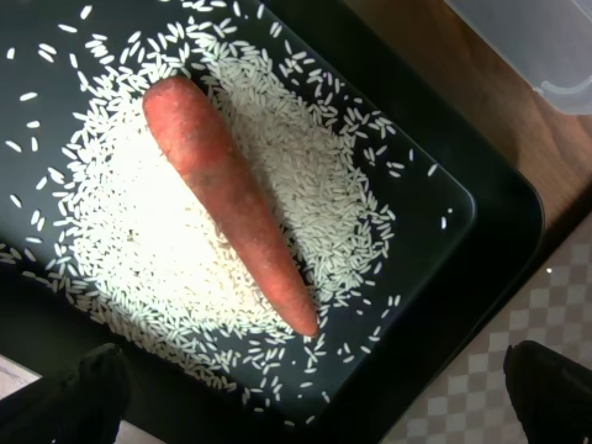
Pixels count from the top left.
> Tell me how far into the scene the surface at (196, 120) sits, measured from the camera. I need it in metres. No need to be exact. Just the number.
0.16
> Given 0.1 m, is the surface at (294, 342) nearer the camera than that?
No
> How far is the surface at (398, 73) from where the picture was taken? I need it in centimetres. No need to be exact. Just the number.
16
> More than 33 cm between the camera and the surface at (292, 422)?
No
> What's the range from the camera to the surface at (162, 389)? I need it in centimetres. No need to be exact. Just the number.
20
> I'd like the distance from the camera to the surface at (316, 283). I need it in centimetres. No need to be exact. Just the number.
21
